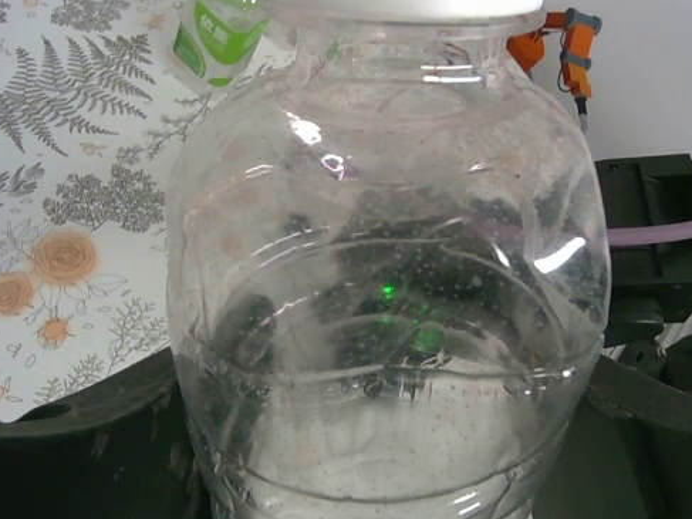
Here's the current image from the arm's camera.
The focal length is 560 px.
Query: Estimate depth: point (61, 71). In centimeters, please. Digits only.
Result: 45.9
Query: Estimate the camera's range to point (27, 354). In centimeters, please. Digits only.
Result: 38.0
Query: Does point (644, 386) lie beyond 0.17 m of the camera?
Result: No
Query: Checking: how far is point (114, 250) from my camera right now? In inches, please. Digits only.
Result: 16.8
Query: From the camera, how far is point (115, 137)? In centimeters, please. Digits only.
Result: 46.0
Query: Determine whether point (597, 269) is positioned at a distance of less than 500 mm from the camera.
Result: Yes
